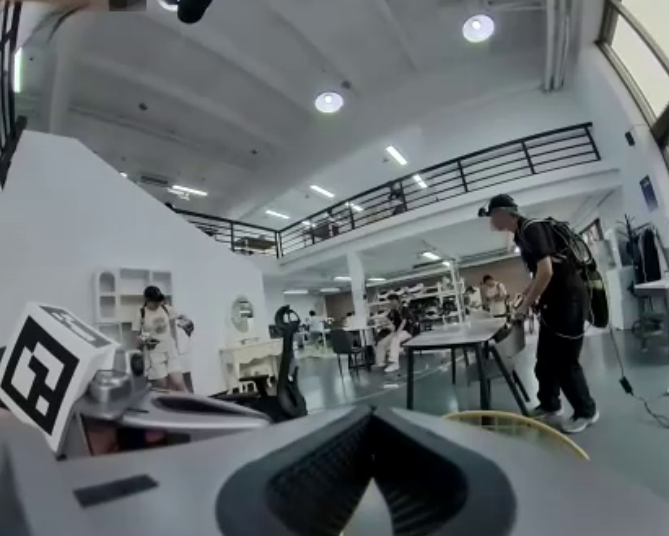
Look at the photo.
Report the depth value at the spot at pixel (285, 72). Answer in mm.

Its depth is about 4033mm.

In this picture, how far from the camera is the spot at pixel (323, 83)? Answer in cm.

It's roughly 434.5cm from the lens.

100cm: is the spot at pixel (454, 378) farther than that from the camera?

Yep

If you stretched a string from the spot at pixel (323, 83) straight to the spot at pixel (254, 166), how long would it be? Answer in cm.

~290.8cm

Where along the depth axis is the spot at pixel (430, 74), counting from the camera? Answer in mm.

4061mm.

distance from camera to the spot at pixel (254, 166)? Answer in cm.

Approximately 641.6cm.

